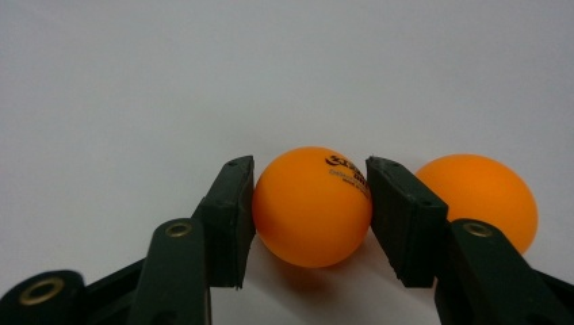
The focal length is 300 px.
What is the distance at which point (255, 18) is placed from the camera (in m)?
0.186

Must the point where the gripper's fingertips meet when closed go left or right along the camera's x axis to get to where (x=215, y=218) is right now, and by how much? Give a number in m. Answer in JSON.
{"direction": "left", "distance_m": 0.025}

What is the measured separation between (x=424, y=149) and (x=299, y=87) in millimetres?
70

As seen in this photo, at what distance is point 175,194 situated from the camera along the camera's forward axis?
0.401 feet

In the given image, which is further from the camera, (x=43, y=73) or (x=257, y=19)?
(x=257, y=19)

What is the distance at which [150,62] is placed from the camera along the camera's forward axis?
16.1 centimetres

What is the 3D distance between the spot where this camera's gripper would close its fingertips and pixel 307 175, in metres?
0.033

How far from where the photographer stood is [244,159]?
0.323ft

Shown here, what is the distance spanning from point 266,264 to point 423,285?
0.056 metres

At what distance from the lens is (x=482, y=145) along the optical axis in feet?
0.467

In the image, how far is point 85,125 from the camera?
0.138 m

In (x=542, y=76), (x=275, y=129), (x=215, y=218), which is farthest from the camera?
(x=542, y=76)

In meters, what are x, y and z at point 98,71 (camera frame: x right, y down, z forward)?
(-0.101, -0.049, 0.156)

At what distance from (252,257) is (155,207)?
0.148 feet

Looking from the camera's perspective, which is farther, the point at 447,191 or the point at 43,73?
the point at 43,73

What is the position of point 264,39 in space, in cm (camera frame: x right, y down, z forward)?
(-1.3, -7.3, 17.5)

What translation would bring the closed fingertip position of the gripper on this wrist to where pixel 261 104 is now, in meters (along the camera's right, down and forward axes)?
(-0.021, -0.035, 0.037)

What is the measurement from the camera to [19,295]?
51 mm

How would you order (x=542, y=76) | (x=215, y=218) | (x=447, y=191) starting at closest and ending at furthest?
1. (x=215, y=218)
2. (x=447, y=191)
3. (x=542, y=76)

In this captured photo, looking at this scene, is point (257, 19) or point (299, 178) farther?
point (257, 19)

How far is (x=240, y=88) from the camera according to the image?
154 mm

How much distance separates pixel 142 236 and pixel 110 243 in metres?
0.012

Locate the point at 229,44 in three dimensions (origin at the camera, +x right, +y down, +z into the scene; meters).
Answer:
(-0.033, -0.069, 0.172)

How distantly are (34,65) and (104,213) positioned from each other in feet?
0.339

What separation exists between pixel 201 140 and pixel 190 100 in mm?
25

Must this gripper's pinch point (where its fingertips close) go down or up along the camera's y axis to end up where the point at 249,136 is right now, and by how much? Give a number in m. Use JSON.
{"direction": "up", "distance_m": 0.019}

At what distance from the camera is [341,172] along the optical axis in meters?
0.082
